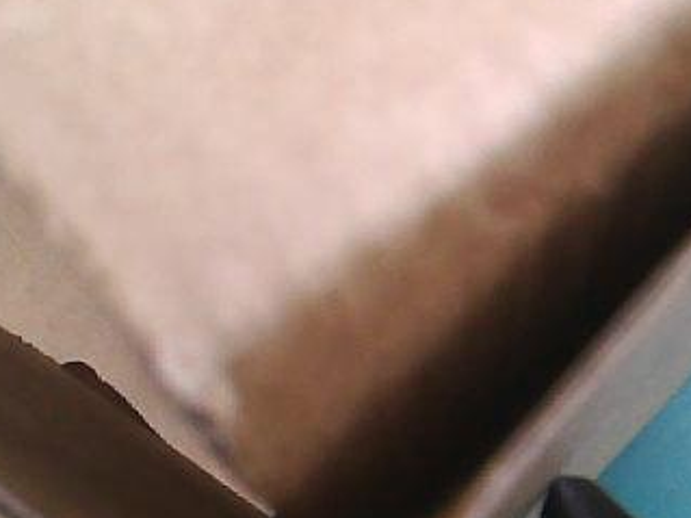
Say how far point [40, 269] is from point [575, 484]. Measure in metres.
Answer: Just about 0.20m.
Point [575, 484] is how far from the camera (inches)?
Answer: The depth is 5in.
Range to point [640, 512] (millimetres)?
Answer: I'd say 240mm.
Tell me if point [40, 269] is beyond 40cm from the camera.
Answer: no
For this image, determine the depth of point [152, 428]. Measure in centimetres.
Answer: About 27cm from the camera.
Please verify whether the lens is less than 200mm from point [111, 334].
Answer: no
